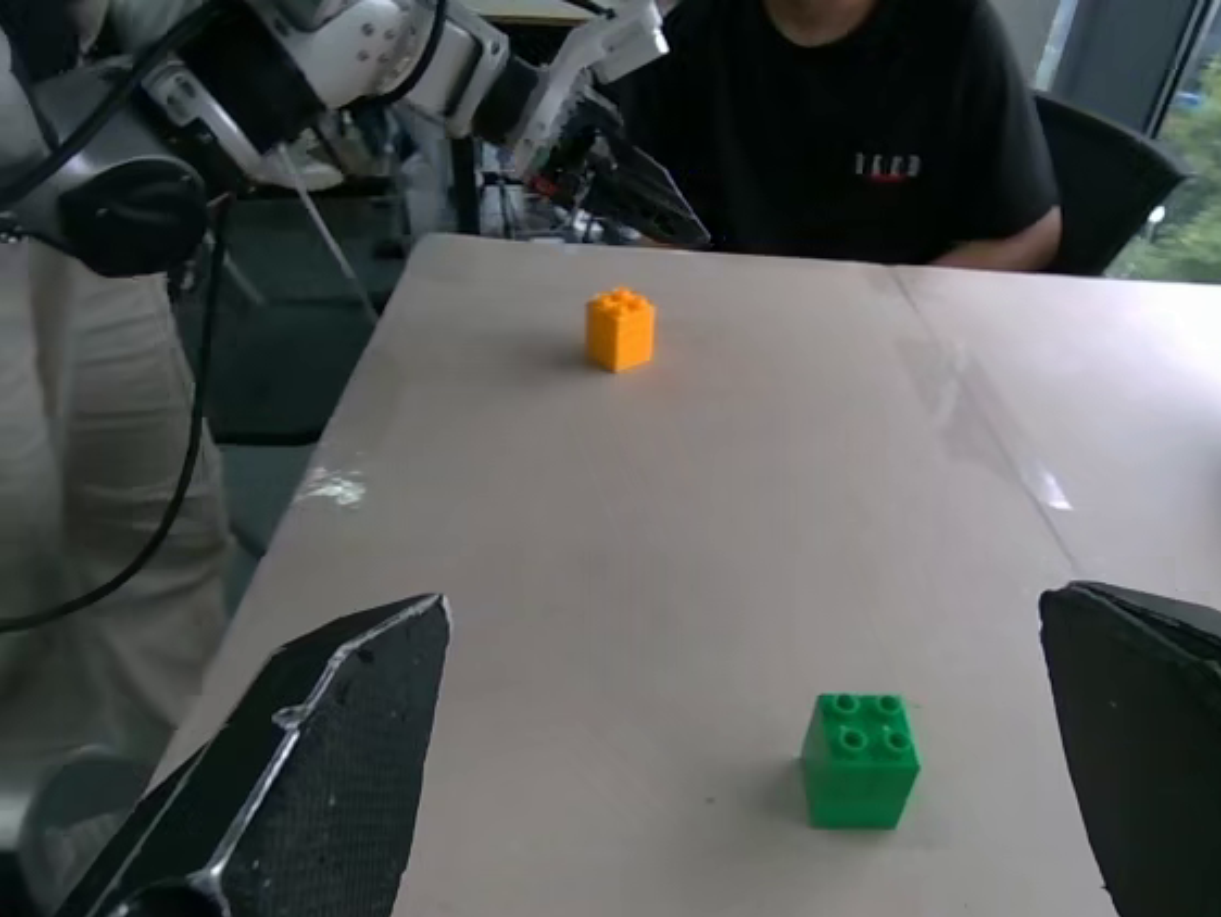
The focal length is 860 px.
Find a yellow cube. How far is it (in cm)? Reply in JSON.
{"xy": [618, 316], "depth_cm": 53.0}
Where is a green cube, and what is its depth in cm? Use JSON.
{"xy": [859, 759], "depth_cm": 28.1}
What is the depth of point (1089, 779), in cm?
8.8
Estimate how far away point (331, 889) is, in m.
0.069
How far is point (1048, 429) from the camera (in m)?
0.529
